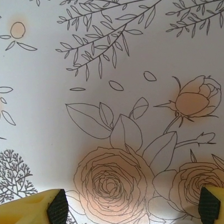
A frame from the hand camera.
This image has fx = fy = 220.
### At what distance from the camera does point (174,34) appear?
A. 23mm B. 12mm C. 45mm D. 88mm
D.

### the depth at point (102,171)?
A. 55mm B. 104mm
B.

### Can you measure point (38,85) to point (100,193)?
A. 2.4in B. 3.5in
A.

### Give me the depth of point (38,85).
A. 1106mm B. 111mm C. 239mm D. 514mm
B.

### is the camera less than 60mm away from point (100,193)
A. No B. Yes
A.

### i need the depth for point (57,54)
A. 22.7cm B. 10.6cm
B.

